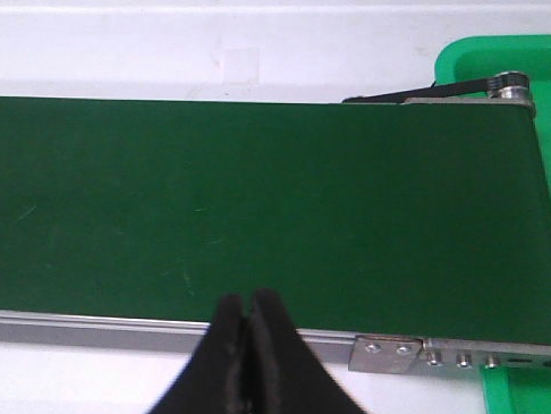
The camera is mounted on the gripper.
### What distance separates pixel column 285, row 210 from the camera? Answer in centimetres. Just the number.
32.5

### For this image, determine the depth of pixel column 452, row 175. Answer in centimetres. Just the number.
33.3

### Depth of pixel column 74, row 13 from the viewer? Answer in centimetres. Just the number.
49.7

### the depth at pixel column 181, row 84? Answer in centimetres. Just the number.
45.5

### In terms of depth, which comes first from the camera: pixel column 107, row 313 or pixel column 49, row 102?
pixel column 107, row 313

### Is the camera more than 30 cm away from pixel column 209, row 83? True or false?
True

